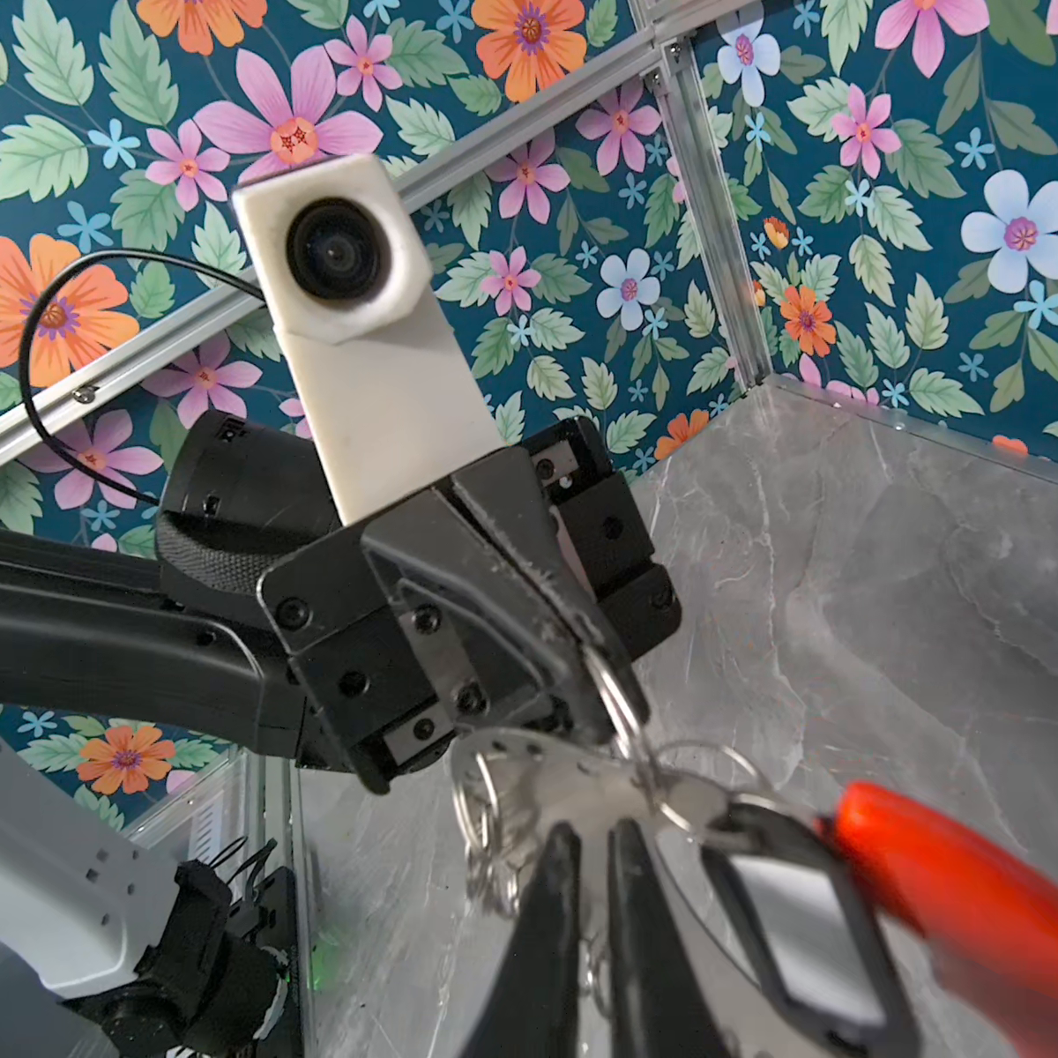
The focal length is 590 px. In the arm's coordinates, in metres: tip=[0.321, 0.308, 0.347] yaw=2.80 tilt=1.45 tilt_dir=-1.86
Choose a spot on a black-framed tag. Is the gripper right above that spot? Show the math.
Black-framed tag: at (792, 915)
Where the gripper would land: (582, 849)
Error right in the image ~ 0.028 m
Error up in the image ~ -0.008 m
Image right, in the arm's axes = (cos(yaw), sin(yaw)) = (cos(2.80), sin(2.80)) = (-0.942, 0.335)
Image up, in the arm's axes = (-sin(yaw), cos(yaw)) = (-0.335, -0.942)
Move = error right * image right + error up * image up = 0.028 * (-0.942, 0.335) + (-0.008) * (-0.335, -0.942) = (-0.024, 0.017) m
New position = tip + move = (0.321, 0.308) + (-0.024, 0.017) = (0.297, 0.325) m
Length of the move = sqrt((-0.024)**2 + 0.017**2) = 0.029 m
Lined up (within 0.02 m)? 0.029 >= 0.02, so no
